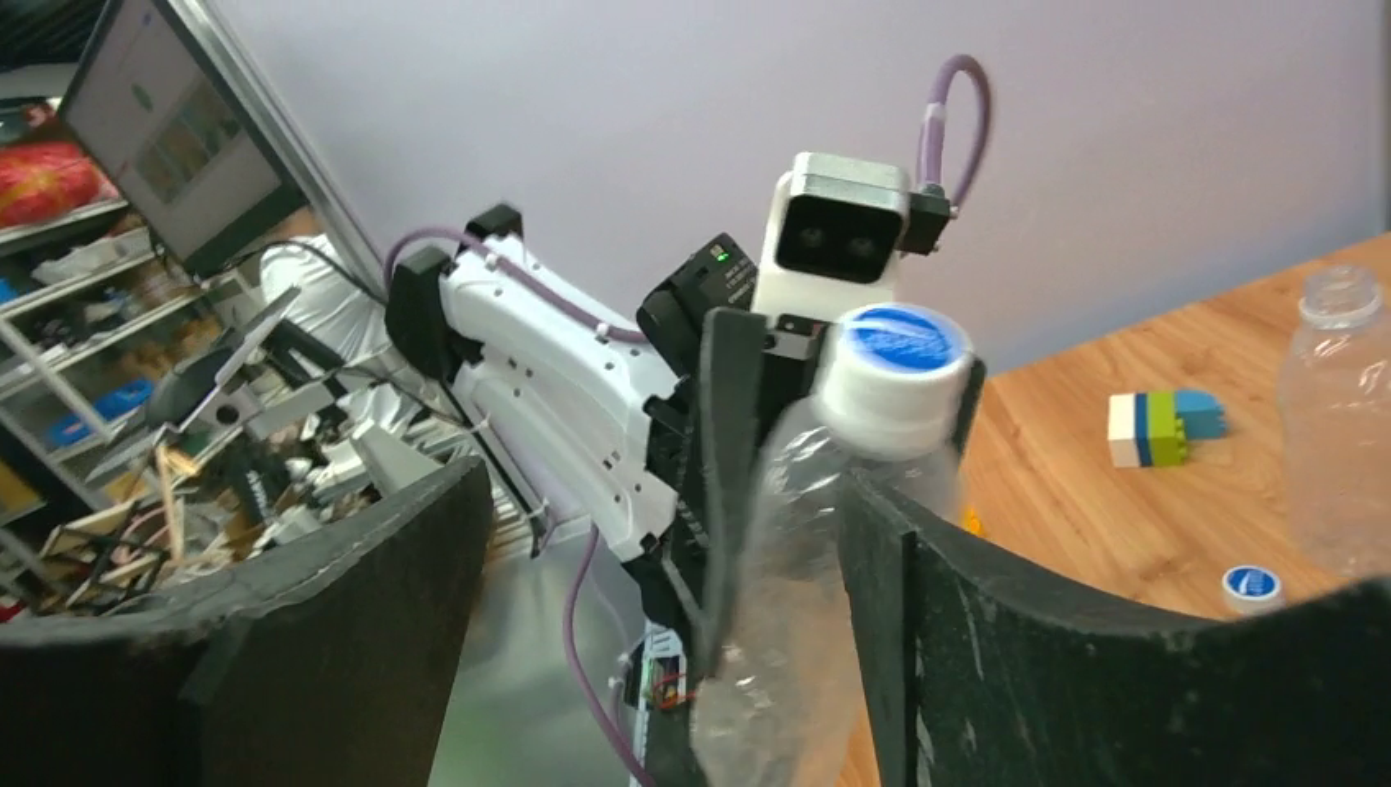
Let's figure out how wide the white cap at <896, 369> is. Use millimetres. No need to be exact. I'd say 31 mm.
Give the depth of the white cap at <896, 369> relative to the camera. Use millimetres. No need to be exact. I'd say 152 mm.
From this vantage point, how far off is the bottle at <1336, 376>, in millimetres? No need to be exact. About 374 mm from the camera.
